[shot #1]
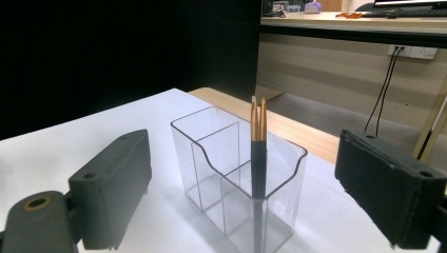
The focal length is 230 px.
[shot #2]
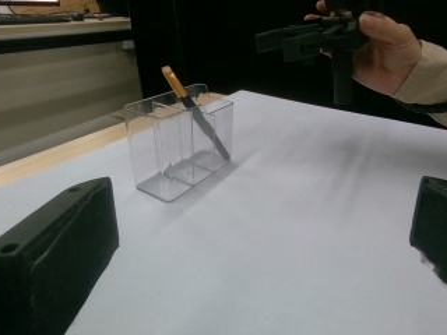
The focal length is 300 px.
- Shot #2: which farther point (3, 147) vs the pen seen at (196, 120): Point (3, 147).
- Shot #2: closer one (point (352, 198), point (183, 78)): Point (352, 198).
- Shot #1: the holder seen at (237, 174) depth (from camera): 20 centimetres.
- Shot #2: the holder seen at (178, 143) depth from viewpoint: 32 centimetres.
